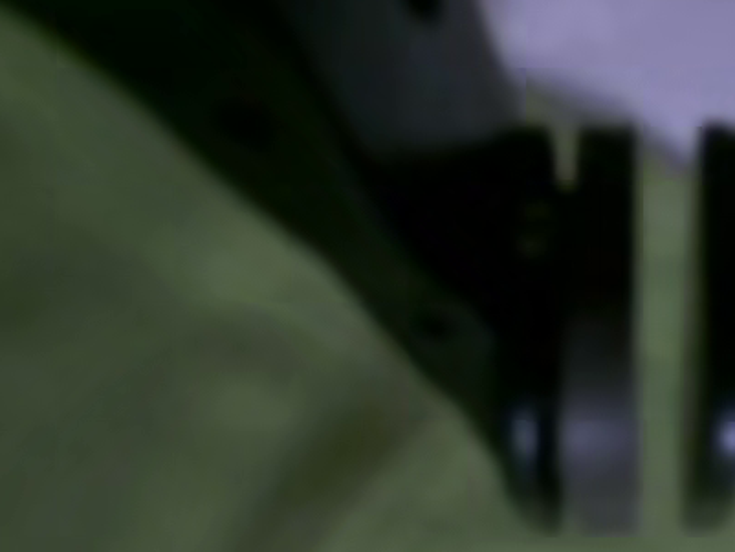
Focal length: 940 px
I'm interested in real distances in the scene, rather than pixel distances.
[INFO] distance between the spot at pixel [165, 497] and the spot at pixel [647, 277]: 10 centimetres.
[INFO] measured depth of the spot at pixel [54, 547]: 14 centimetres.
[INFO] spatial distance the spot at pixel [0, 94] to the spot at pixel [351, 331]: 6 centimetres.
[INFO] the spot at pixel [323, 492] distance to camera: 15 centimetres.
